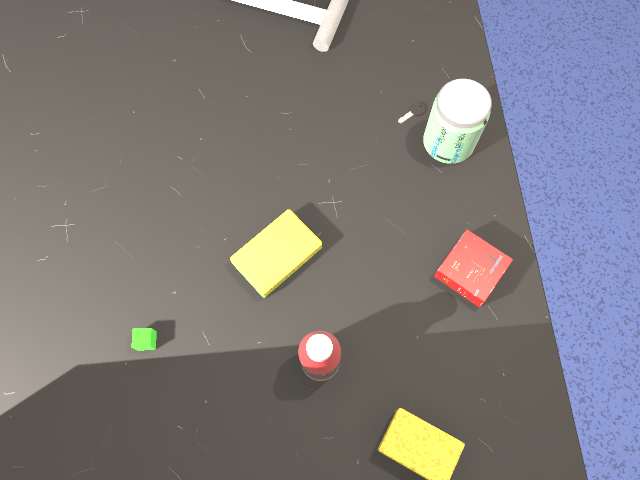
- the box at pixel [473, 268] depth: 764 mm
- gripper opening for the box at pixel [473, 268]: 73 mm
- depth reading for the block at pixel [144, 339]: 742 mm
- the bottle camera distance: 646 mm
